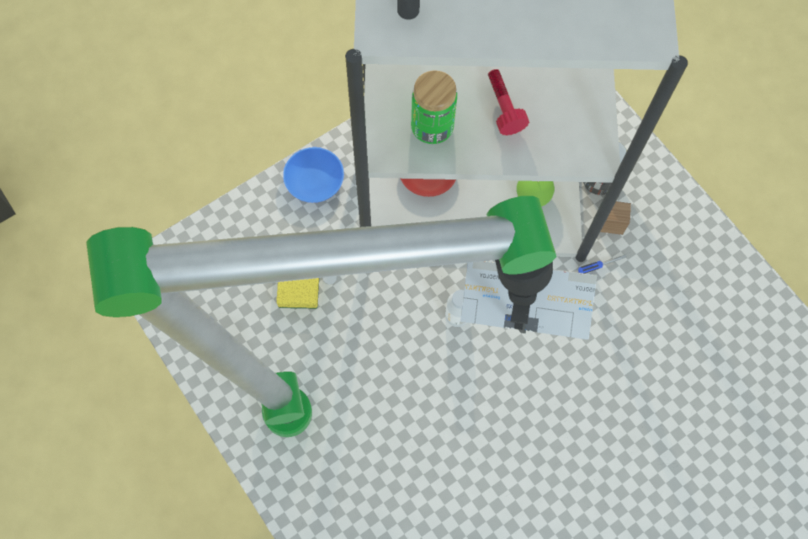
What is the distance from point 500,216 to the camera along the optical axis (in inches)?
42.58

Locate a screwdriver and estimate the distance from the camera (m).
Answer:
[598,265], 1.753 m

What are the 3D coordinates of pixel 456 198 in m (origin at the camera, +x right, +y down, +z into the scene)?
(0.098, -0.133, 1.794)

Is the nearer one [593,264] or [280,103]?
[593,264]

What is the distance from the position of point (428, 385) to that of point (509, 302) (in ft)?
1.303

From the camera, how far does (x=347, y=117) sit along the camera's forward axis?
2.760 m

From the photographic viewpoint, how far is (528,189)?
5.699 ft

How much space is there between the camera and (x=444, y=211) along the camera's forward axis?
1.784 meters

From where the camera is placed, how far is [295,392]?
153.9 cm

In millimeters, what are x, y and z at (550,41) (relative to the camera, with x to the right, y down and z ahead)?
(178, -277, 1168)

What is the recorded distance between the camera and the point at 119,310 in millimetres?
939

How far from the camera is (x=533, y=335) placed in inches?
67.75

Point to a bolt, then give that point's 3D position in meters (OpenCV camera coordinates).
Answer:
(510, 114), at (0.160, -0.232, 1.440)

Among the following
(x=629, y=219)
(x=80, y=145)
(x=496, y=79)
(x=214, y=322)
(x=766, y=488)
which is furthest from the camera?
(x=80, y=145)

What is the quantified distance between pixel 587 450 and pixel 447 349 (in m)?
0.297

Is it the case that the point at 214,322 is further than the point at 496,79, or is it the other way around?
the point at 496,79

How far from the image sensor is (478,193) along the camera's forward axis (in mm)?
1798

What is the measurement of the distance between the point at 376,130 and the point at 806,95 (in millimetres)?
1816

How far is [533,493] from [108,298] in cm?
94.2
